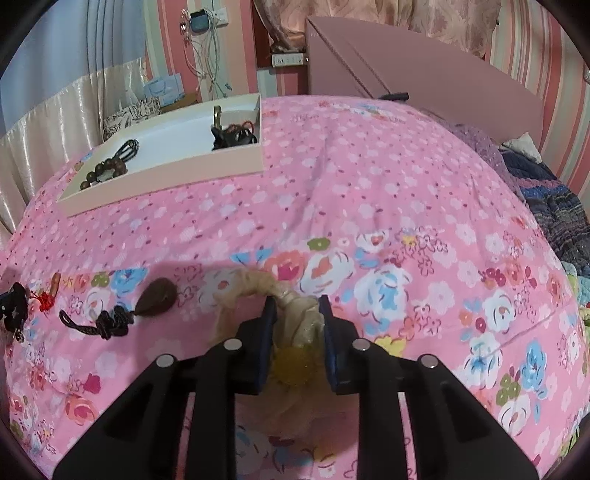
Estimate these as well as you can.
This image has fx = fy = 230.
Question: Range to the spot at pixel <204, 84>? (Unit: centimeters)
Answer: Its depth is about 85.6 centimeters.

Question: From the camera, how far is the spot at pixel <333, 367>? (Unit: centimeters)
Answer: That's 6.8 centimeters.

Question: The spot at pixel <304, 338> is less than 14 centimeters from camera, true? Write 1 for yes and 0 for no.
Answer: 1

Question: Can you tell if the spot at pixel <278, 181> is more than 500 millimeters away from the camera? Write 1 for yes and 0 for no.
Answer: 0

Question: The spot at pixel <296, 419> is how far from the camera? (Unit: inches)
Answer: The spot at pixel <296, 419> sits about 3.3 inches away.

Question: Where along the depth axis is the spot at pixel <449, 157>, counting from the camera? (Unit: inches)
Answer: It's roughly 10.1 inches from the lens.

